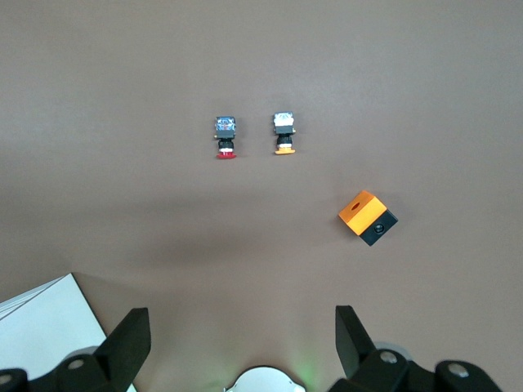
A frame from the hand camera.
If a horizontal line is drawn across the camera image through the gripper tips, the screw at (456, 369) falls below it.
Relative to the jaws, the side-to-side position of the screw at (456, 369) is 2.7 inches right.
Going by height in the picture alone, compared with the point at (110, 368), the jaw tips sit higher.
